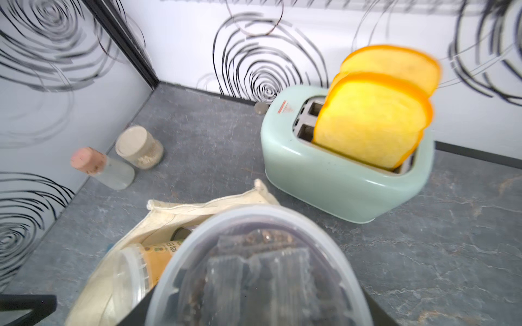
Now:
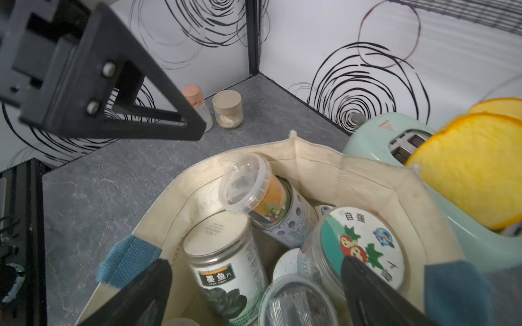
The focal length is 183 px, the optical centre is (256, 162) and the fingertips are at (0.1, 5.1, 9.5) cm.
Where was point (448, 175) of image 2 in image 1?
[347, 138]
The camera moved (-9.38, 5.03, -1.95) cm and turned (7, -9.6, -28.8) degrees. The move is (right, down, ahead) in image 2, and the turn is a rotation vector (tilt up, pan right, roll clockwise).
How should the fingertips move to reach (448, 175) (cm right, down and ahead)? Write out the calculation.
In image 1: (347, 138)
Lens distortion: small
Corrected for the turn = (347, 138) rotated by (-7, 9.6, 28.8) degrees = (383, 218)
Shift in x = 383 - 448 = -65 px
Pixels from centre = 383 - 256 = 127 px
Depth = (focal length · move right - pixels from centre · move ahead) / shift = (183 · (-9.38) - 127 · (-1.95)) / (-65) = (-1716.54 - (-247.65)) / (-65) = -1468.89 / (-65) = 22.6 cm
Right of the camera ≈ 23.9 cm
Down from the camera ≈ 1.5 cm
From the fingertips = (right, down, depth) - fingertips = (23.9, 1.5, 22.6) - (0.1, 5.1, 9.5) = (23.8, -3.6, 13.1) cm
Between the fingers? no
